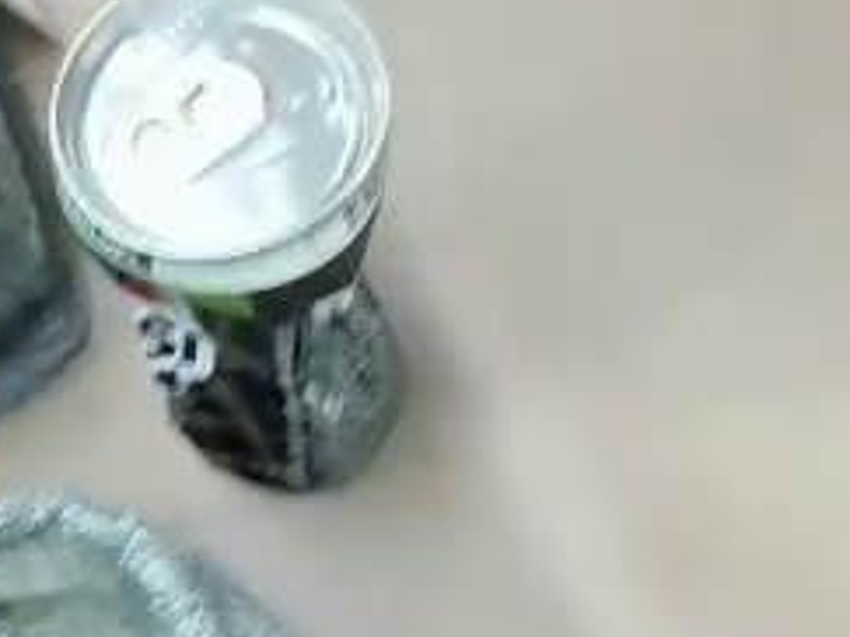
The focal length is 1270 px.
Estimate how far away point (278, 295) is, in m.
0.195
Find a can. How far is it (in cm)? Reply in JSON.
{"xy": [222, 99], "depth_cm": 19.6}
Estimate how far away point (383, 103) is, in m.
0.193
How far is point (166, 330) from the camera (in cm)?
25.1
